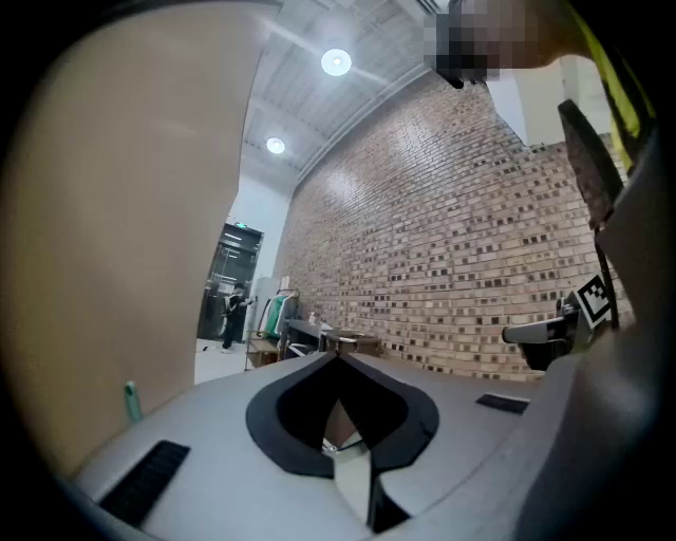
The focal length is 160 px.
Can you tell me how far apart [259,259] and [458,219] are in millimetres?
5058

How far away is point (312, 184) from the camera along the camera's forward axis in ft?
13.890

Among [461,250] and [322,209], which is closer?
[461,250]

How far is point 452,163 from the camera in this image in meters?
1.210

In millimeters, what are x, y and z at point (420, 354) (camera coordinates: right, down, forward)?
(661, 678, 1113)

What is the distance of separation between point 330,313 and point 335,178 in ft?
9.049

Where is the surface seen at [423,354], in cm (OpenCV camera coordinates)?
(67.3, 67.4, 110.1)

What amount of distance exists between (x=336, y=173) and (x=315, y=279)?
2.330 m

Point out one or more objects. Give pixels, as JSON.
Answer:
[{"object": "green grip", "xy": [132, 403]}]

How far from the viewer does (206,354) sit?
9.037ft

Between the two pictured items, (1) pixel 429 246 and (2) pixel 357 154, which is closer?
(1) pixel 429 246

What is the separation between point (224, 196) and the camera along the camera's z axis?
59.8 cm

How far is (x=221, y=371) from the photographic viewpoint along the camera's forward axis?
2.328 m

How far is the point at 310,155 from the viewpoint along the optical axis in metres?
4.827

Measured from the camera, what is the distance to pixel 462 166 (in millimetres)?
1131

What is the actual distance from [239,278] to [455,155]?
5.467 m

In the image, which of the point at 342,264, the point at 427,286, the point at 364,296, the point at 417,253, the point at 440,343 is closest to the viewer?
the point at 440,343

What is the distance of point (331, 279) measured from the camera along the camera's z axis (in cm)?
232.3
